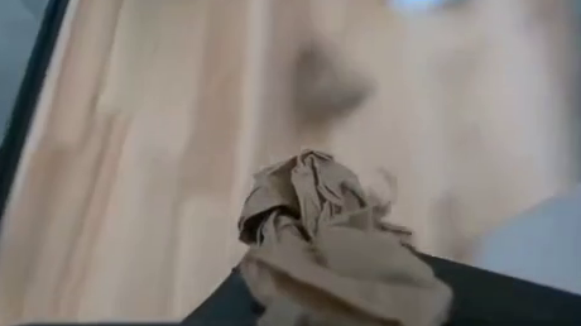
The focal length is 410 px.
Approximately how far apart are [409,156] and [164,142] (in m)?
0.228

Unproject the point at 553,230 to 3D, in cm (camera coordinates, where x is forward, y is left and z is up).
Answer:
(27.9, -16.9, -4.4)

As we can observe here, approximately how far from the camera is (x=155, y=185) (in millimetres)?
342

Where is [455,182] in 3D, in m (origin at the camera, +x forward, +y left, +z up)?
(0.395, -0.152, -0.018)

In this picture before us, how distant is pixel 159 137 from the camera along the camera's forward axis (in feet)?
1.179

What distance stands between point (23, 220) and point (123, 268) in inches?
3.60

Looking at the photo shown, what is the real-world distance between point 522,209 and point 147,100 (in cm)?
36.2

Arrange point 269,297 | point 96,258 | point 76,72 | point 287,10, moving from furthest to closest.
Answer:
point 287,10 → point 76,72 → point 96,258 → point 269,297

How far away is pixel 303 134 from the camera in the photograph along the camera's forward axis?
38.6 cm

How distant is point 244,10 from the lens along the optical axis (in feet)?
1.418

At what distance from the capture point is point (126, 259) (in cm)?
31.4

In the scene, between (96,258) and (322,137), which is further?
(322,137)

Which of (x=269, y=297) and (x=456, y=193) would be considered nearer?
(x=269, y=297)

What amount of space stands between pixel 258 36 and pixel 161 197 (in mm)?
197

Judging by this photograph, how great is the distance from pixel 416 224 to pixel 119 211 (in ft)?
0.841

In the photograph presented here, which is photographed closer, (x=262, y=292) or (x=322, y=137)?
(x=262, y=292)

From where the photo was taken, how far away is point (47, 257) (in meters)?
0.303

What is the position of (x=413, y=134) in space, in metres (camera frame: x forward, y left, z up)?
(0.408, -0.117, 0.028)

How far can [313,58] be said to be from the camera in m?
0.423

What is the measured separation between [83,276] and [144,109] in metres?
0.154

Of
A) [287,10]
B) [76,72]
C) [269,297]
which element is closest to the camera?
[269,297]

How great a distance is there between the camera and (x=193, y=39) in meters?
0.407

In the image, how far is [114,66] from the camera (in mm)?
379
